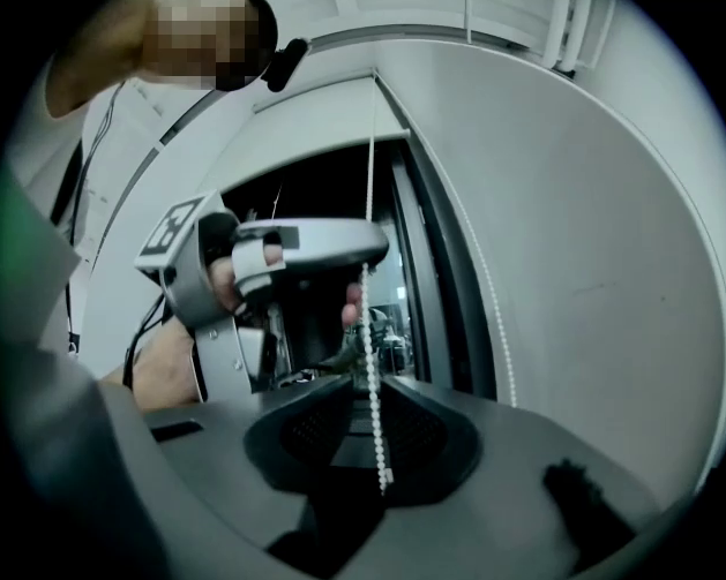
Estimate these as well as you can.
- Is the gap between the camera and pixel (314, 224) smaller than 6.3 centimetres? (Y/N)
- N
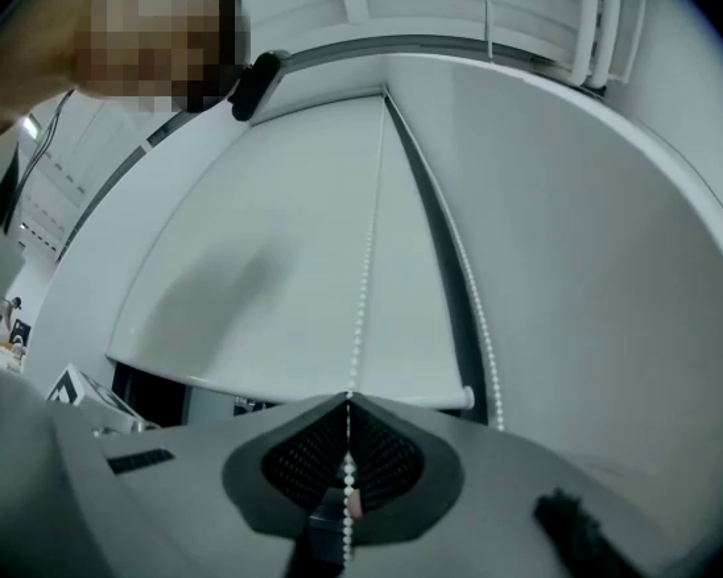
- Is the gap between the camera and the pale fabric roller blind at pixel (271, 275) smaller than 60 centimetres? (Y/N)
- Y
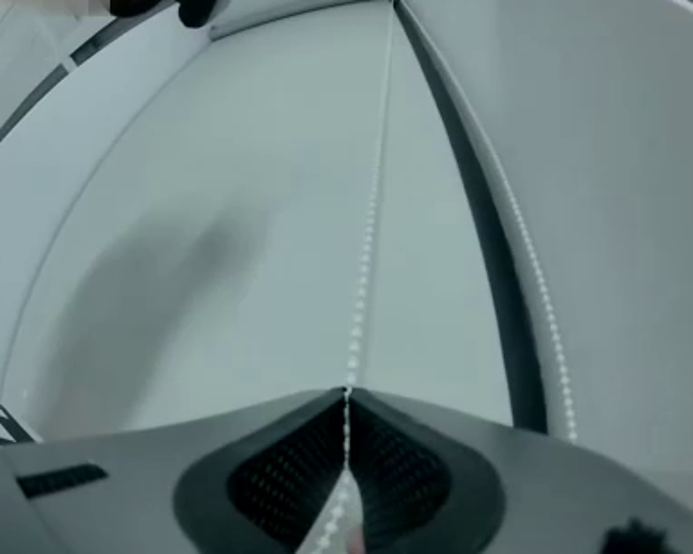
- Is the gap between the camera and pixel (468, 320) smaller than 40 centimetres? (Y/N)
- Y
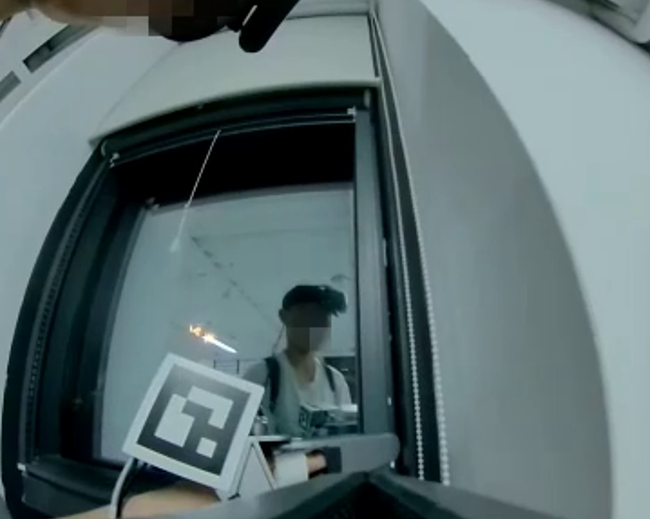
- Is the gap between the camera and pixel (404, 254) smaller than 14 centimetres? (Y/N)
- N
